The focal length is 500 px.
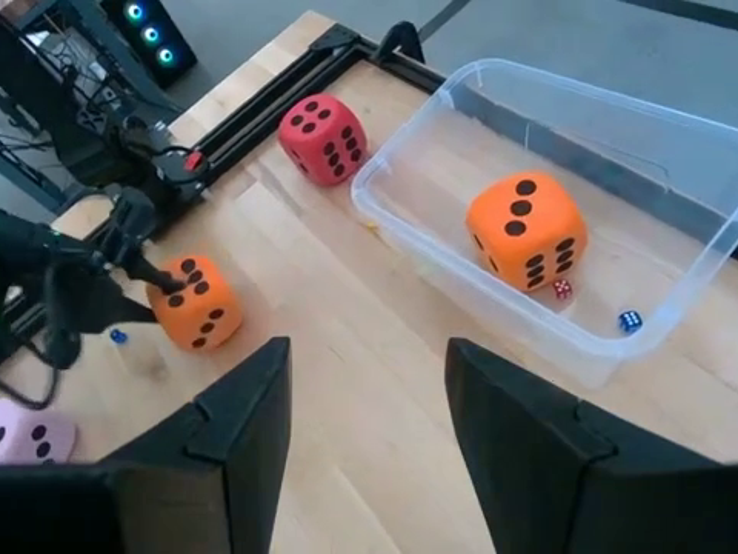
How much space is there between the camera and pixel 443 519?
1.389 ft

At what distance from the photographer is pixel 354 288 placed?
0.558m

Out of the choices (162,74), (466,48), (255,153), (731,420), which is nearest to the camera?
(731,420)

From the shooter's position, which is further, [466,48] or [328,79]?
[466,48]

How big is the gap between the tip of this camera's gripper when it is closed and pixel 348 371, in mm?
410

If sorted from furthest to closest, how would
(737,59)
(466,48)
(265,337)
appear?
(466,48) → (737,59) → (265,337)

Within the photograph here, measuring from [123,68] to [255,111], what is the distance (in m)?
1.634

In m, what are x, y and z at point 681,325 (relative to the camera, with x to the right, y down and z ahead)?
(0.266, 0.041, 0.446)

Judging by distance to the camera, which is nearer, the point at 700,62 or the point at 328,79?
the point at 328,79

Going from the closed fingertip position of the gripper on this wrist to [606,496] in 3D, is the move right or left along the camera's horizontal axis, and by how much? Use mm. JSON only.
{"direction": "right", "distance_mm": 25}

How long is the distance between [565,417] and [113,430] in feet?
1.984

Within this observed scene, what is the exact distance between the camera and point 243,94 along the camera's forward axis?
31.31 inches

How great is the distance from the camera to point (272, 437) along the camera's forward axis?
0.269 feet

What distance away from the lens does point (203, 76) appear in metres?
2.416

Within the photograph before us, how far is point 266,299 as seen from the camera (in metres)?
0.586

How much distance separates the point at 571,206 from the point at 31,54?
0.528 m

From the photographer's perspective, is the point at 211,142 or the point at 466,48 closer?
the point at 211,142

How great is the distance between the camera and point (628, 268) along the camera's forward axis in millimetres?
483

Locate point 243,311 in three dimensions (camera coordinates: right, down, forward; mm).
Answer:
(-151, 41, 586)

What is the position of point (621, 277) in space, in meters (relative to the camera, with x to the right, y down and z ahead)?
(0.233, 0.001, 0.481)

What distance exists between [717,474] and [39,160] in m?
2.439

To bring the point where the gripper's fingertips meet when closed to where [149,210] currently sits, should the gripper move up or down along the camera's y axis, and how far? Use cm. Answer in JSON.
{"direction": "up", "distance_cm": 8.2}

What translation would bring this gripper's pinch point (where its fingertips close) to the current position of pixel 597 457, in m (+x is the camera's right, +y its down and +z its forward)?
(0.026, 0.004, -0.048)

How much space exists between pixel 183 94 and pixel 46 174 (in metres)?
0.778

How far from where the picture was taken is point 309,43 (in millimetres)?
809

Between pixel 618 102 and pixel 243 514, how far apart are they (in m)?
0.482

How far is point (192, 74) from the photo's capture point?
2.453m
